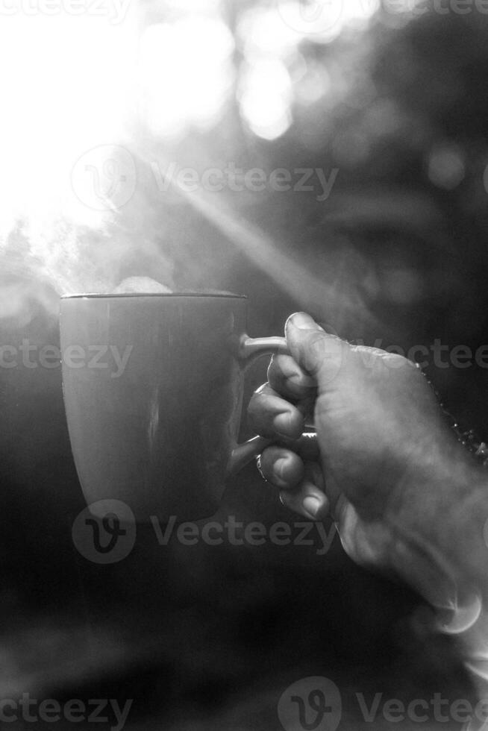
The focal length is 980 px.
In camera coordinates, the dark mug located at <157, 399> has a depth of 45.9 cm.
